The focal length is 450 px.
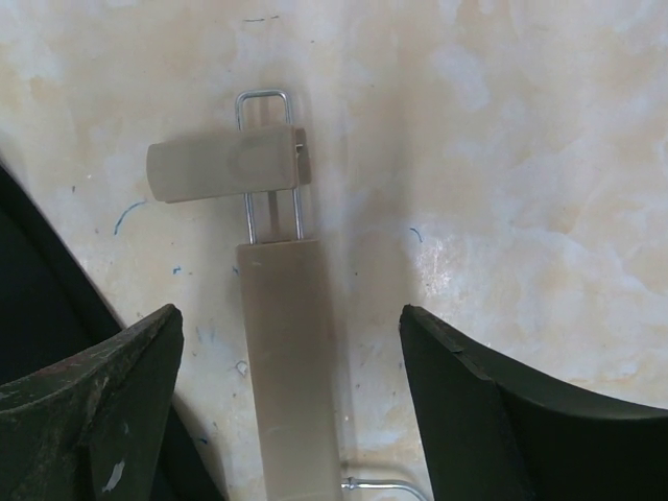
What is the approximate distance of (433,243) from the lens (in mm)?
168

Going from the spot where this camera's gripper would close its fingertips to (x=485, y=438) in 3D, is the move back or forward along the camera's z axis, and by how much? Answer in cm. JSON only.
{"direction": "back", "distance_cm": 6.4}

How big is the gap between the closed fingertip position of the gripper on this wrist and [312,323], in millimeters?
14

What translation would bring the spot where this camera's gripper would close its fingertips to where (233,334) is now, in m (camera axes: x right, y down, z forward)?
(-0.026, 0.011, 0.022)

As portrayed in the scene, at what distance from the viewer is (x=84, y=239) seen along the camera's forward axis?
0.166 meters

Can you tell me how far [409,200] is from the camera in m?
0.166

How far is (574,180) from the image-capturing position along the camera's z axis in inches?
6.52

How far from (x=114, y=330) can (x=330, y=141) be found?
0.358 ft

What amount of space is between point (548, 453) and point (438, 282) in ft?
0.350

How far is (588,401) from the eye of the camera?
0.074m

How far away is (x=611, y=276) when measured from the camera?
0.557 ft

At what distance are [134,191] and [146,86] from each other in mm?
39

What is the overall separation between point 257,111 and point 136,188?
0.054 meters

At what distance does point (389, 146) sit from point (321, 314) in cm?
6.5

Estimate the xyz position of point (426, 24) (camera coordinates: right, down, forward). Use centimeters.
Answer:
(3.2, -7.9, 15.9)

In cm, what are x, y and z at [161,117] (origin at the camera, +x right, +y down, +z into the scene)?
(-6.3, -4.9, 16.2)

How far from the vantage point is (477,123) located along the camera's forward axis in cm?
16.3

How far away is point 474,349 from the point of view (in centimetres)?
10.5

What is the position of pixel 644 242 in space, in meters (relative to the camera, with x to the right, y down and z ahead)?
(0.112, -0.003, 0.168)

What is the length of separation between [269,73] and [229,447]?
14.3cm

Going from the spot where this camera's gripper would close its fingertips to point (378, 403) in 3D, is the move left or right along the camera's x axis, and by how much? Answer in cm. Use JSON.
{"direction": "right", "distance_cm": 3.0}

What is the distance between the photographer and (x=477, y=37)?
0.160 metres
